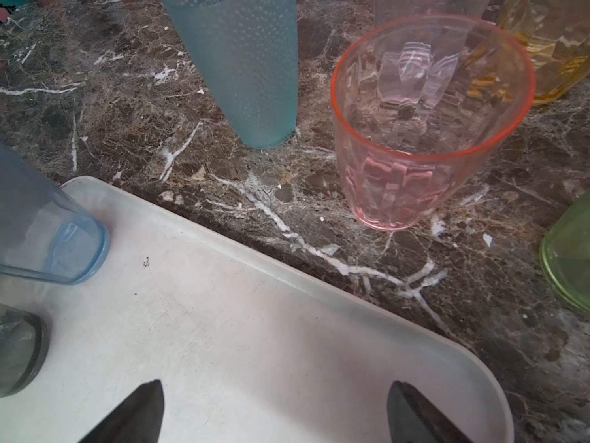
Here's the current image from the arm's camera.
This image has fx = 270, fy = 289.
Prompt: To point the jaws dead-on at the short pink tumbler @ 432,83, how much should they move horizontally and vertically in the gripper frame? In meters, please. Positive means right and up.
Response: [+0.09, +0.10]

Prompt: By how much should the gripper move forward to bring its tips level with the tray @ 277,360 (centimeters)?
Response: 6

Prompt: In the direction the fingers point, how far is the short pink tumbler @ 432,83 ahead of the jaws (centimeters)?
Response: 11

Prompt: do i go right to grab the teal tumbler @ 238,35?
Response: no

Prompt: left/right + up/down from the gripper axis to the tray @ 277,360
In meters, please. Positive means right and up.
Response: [+0.01, -0.05]

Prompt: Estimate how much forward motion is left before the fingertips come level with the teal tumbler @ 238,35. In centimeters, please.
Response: 12

